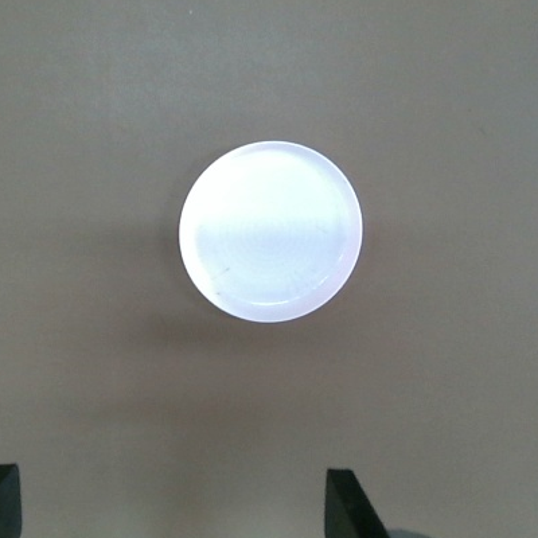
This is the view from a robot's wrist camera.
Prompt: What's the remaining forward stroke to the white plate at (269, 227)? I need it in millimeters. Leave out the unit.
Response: 389

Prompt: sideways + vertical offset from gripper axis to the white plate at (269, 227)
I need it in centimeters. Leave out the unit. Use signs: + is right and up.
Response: 7.5, 8.1

